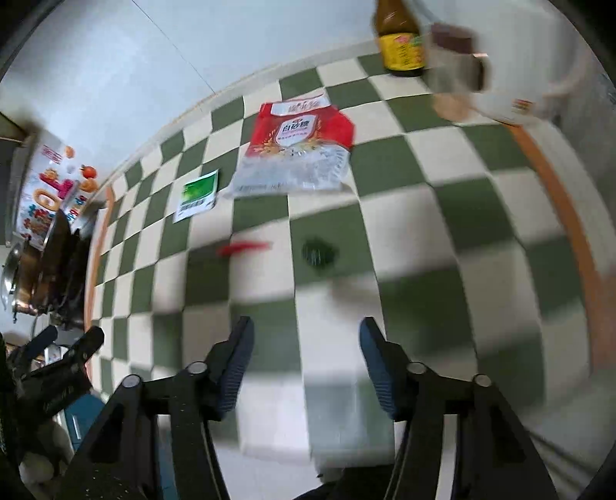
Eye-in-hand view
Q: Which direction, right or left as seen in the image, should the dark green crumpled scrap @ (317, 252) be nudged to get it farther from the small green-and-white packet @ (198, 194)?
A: right
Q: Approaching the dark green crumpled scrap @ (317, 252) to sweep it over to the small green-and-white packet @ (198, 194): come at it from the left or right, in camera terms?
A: right
